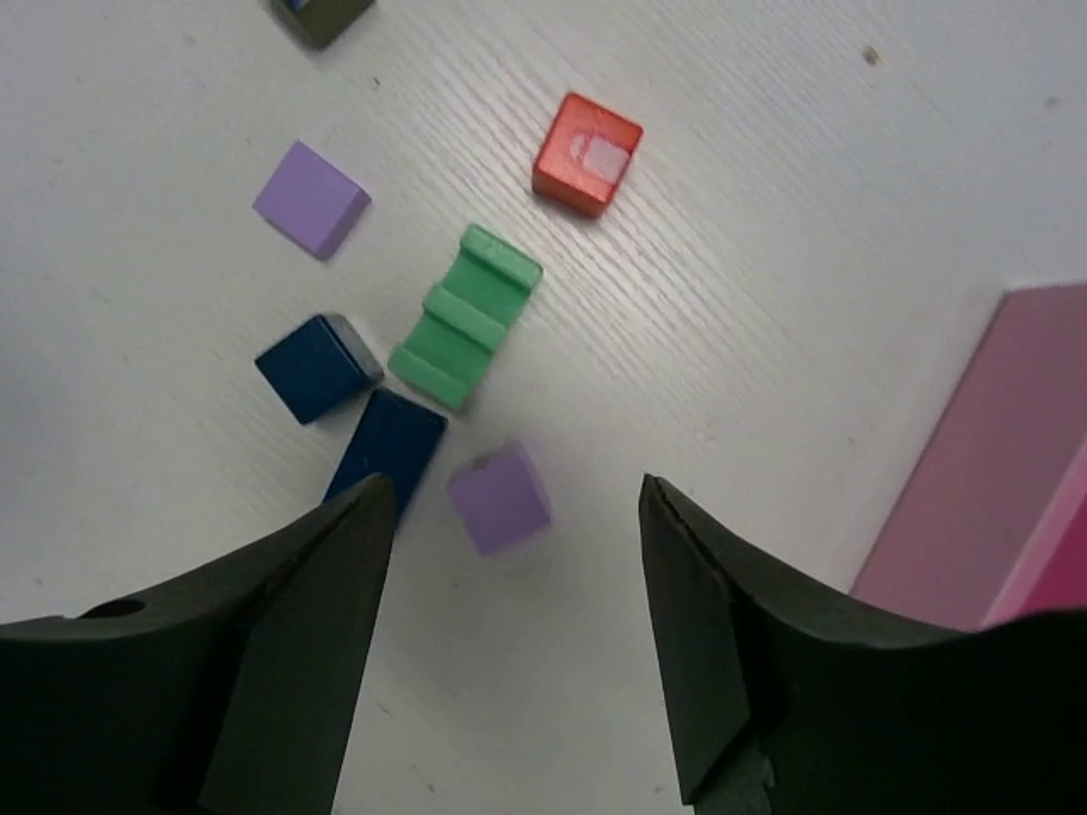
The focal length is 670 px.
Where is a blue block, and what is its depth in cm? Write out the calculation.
Pixel: (323, 364)
Edge pixels: (293, 331), (344, 401)
Size in the image = sqrt((344 - 293)^2 + (401 - 331)^2) = 87 px
Actual size: about 3.0 cm
Distance from the camera = focal length * actual size / size in the image = 670 * 3.0 / 87 = 23.1 cm
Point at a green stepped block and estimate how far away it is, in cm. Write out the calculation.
Pixel: (469, 309)
Edge pixels: (422, 390), (509, 244)
Size in the image = sqrt((509 - 422)^2 + (390 - 244)^2) = 170 px
Actual size: about 5.9 cm
Distance from the camera = focal length * actual size / size in the image = 670 * 5.9 / 170 = 23.3 cm
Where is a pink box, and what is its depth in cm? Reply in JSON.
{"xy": [979, 547], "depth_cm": 22.0}
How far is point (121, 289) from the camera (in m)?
0.256
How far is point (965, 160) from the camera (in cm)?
25.6
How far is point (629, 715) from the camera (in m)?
0.284
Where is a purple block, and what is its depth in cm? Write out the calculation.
Pixel: (311, 202)
Edge pixels: (273, 173), (348, 229)
Size in the image = sqrt((348 - 273)^2 + (229 - 173)^2) = 94 px
Actual size: about 3.2 cm
Distance from the camera = focal length * actual size / size in the image = 670 * 3.2 / 94 = 22.8 cm
